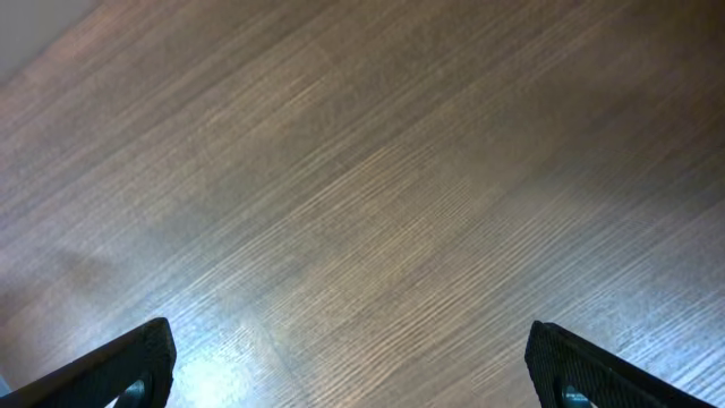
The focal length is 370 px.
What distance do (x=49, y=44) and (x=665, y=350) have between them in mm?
534

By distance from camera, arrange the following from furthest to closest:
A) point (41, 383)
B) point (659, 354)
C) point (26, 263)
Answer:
1. point (26, 263)
2. point (659, 354)
3. point (41, 383)

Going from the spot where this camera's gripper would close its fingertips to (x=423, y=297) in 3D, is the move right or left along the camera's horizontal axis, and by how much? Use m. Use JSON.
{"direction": "right", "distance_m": 0.047}

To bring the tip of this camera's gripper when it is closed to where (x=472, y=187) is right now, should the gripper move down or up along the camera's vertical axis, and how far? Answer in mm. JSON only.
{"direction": "up", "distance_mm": 46}

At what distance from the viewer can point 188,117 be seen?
0.295 m

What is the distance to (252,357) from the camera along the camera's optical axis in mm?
275

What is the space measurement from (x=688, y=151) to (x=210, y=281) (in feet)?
1.208

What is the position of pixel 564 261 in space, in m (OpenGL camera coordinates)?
(0.149, -0.042, -0.264)

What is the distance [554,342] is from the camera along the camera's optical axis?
84 mm

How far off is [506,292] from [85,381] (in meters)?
0.257

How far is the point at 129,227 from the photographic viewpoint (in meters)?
0.291

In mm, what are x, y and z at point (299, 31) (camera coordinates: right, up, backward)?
(-48, 138, -294)

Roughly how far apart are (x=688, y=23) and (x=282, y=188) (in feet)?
1.081

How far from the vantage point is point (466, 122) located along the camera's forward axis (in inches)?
10.95

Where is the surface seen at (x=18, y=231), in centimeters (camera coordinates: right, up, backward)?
(-27.8, -2.4, -29.7)

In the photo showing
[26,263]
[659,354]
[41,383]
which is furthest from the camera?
[26,263]

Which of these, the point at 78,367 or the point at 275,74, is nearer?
the point at 78,367

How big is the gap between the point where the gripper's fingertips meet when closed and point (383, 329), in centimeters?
18.5

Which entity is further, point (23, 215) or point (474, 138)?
point (23, 215)

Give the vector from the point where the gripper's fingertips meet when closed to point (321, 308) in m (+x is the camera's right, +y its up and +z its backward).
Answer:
(-0.028, -0.044, -0.179)

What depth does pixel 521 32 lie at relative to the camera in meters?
0.281

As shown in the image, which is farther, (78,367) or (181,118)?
(181,118)

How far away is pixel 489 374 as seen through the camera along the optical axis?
0.857ft

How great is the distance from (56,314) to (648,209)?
0.459 metres

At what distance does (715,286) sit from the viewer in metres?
0.256

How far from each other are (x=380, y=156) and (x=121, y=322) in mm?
239

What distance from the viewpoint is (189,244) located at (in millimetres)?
286
